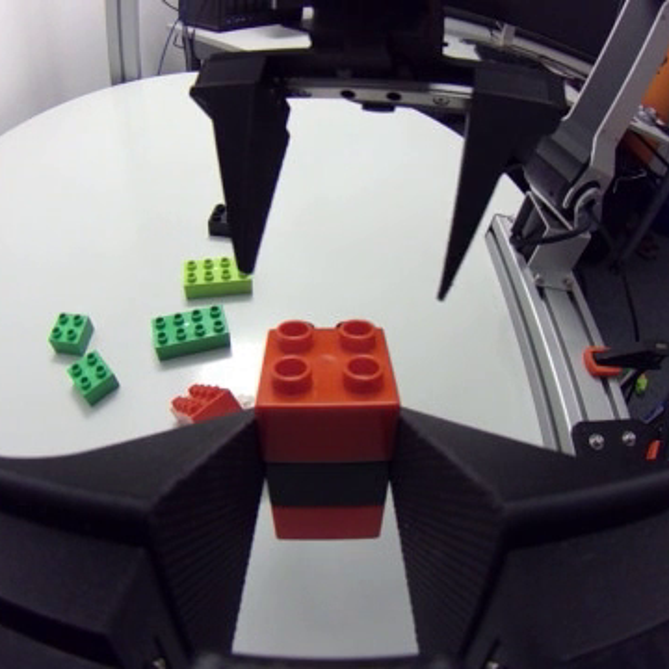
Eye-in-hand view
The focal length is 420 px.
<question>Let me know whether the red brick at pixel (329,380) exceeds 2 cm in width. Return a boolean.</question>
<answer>true</answer>
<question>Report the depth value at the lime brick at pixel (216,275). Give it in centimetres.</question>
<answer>about 37.8 cm</answer>
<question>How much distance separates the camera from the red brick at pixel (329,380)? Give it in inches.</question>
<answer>about 3.8 in</answer>
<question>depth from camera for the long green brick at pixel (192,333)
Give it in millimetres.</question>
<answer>about 333 mm</answer>
